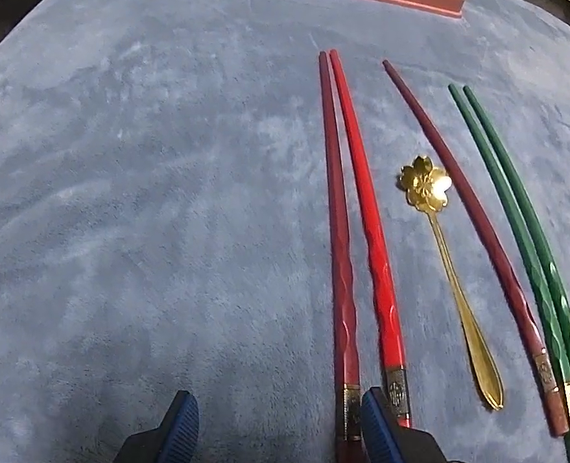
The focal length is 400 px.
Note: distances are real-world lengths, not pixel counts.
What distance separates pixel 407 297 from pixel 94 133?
16.8 cm

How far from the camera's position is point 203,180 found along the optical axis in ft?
0.568

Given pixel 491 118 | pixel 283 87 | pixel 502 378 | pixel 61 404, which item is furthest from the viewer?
pixel 491 118

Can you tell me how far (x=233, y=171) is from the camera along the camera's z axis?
178 millimetres

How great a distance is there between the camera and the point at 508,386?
5.41 inches

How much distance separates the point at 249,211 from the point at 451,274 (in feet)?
0.300

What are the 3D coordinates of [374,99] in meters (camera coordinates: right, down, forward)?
(0.052, -0.079, 0.222)

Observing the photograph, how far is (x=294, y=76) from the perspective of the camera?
224 millimetres

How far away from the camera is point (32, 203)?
6.16 inches

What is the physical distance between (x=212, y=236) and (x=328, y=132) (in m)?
0.084

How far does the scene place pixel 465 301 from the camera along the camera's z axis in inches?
6.19

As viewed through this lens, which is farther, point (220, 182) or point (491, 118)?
point (491, 118)

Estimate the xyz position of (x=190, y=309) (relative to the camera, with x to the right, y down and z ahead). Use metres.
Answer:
(-0.034, 0.028, 0.140)

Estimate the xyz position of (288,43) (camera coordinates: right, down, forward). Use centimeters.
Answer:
(0.3, -12.6, 24.7)

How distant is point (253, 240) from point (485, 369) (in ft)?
0.356

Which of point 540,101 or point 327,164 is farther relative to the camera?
point 540,101

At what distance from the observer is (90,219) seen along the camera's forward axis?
156 mm

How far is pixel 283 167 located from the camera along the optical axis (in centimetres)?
18.3

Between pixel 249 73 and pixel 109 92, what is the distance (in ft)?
0.265

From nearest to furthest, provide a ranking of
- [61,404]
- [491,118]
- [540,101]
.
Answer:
[61,404] → [491,118] → [540,101]

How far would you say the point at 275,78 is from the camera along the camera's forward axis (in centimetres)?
22.1

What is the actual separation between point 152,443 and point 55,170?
14.4cm

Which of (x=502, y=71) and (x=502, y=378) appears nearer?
(x=502, y=378)
